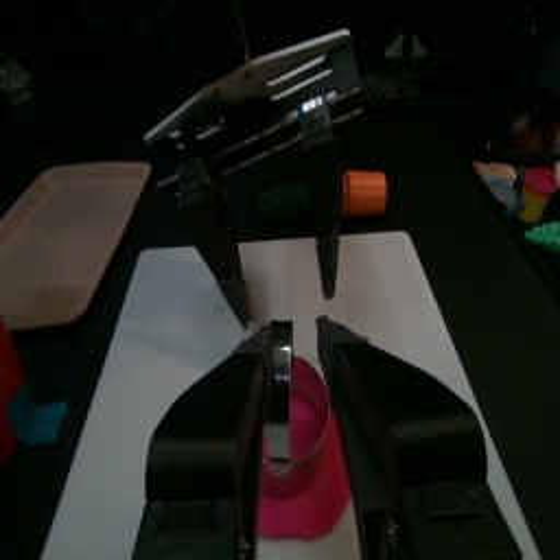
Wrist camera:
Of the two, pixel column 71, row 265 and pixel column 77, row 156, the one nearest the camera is pixel column 71, row 265.
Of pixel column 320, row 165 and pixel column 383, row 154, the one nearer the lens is pixel column 320, row 165.
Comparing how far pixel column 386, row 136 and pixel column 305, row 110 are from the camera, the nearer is pixel column 305, row 110.
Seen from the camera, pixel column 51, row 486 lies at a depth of 20.5 cm.
